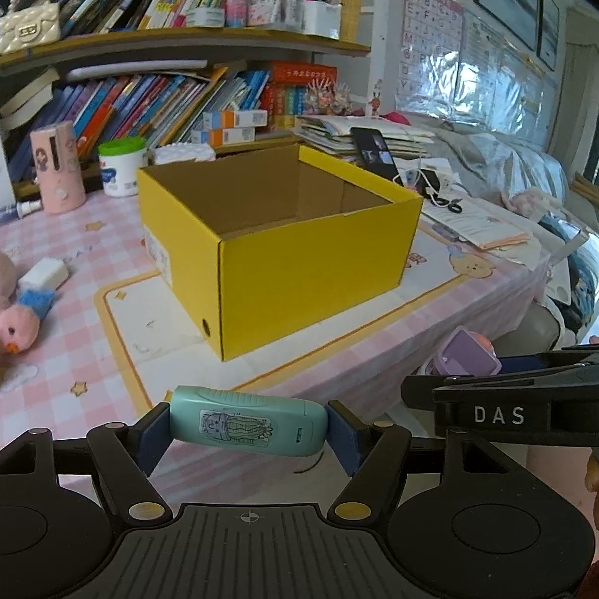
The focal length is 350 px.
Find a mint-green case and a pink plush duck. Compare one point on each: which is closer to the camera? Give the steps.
Mint-green case: pixel (217, 418), depth ≈ 13.3 cm
Pink plush duck: pixel (12, 324), depth ≈ 27.8 cm
Compare the depths: 13.3 < 27.8
Closer to the camera: mint-green case
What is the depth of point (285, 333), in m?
0.33
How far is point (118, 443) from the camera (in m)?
0.09
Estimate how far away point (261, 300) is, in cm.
28.3
